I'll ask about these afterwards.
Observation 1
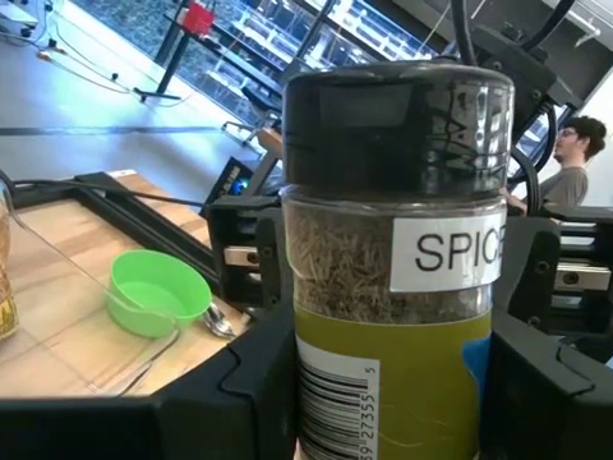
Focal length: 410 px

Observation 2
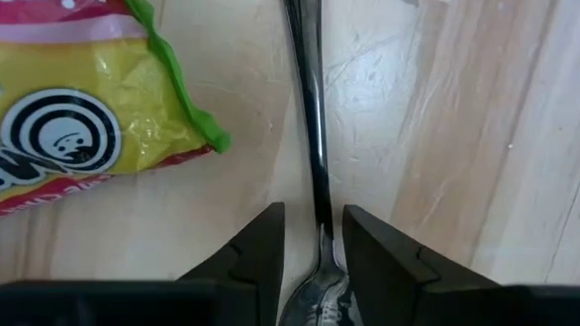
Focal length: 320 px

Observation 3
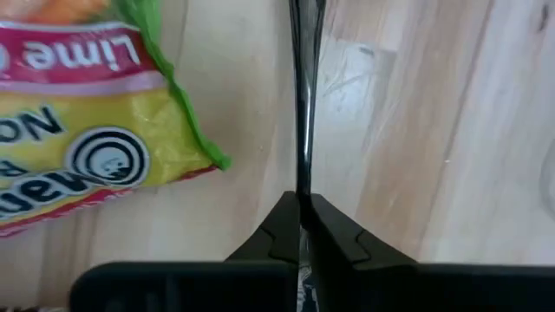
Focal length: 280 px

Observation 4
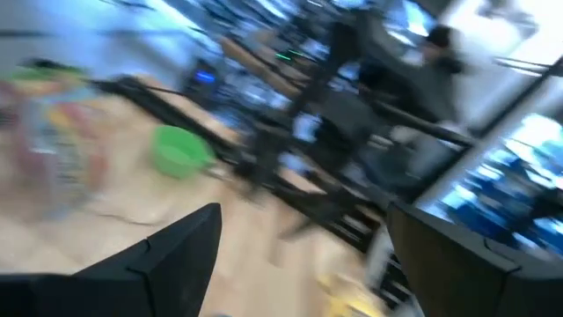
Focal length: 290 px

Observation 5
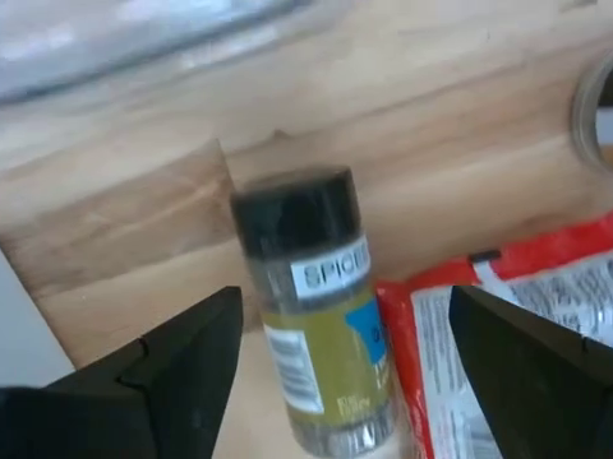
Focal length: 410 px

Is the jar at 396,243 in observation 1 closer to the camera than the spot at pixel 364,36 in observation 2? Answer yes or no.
Yes
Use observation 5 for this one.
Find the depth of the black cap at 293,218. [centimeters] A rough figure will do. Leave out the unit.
13
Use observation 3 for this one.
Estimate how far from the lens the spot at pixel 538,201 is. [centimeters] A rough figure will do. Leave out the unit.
13
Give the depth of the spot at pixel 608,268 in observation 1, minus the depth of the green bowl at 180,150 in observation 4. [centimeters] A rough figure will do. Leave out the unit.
-44
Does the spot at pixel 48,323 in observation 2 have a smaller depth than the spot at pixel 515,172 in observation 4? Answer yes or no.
Yes
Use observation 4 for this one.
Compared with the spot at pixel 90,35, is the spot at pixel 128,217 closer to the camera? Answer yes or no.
Yes
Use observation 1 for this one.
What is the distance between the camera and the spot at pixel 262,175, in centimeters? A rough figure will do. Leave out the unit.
192
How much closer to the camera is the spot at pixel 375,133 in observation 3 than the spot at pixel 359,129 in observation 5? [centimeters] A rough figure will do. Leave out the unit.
5
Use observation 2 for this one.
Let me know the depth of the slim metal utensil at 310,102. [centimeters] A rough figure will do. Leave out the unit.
11
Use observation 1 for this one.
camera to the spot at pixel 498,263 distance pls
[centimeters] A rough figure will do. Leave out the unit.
7
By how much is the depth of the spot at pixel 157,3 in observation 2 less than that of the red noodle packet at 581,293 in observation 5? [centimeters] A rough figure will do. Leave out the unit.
6
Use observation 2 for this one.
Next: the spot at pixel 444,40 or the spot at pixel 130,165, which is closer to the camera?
spot at pixel 130,165
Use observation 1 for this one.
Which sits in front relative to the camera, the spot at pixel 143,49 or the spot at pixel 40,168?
spot at pixel 40,168
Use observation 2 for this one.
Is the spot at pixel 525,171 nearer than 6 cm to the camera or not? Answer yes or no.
No
